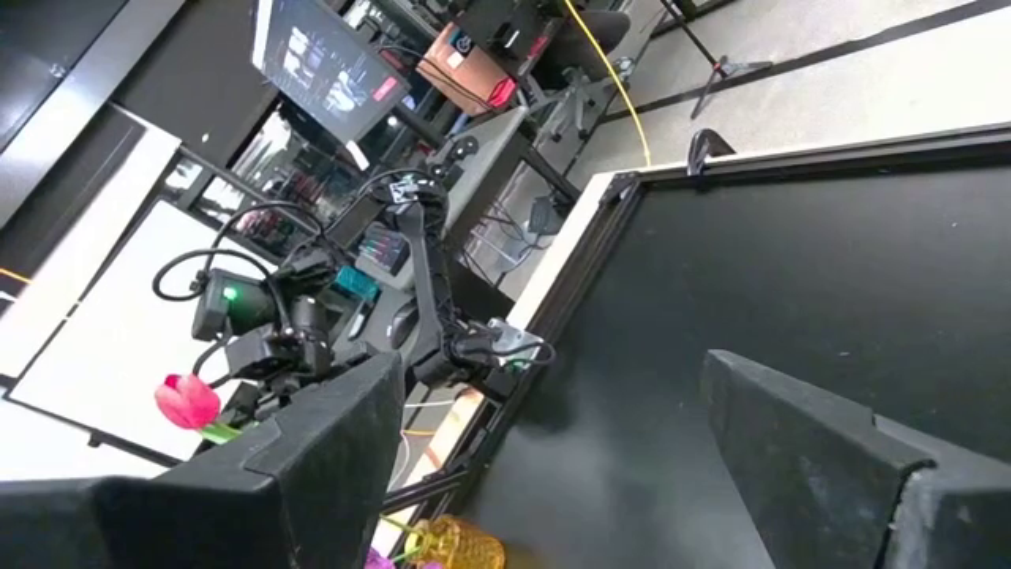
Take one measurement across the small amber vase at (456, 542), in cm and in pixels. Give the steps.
Real size ≈ 10.5 cm
Edge pixels: (409, 542), (498, 542)
Size in pixels = 498 − 409 = 89 px
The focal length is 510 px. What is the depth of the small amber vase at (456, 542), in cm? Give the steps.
Depth = focal length × real size ÷ size in pixels = 510 × 10.5 ÷ 89 = 60.2 cm
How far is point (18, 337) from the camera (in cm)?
279.2
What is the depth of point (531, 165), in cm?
281.7
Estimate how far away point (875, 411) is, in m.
0.37
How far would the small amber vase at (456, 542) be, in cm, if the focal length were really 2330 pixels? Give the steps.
Depth = focal length × real size ÷ size in pixels = 2330 × 10.5 ÷ 89 = 274.9 cm
